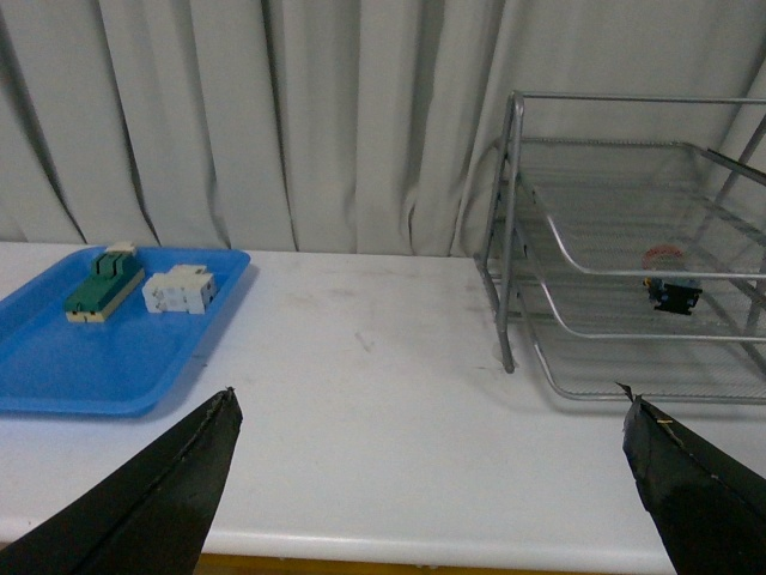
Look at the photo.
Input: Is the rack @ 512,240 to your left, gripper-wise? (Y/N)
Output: N
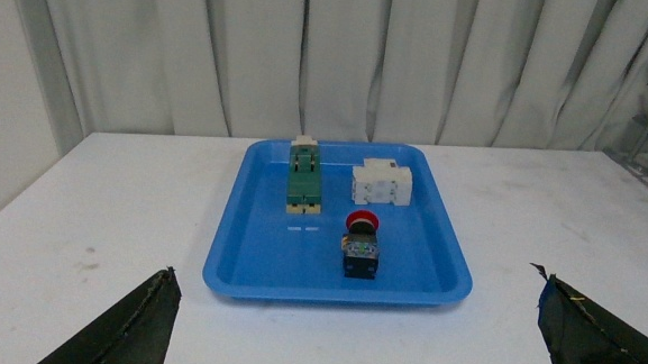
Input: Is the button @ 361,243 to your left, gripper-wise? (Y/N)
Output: N
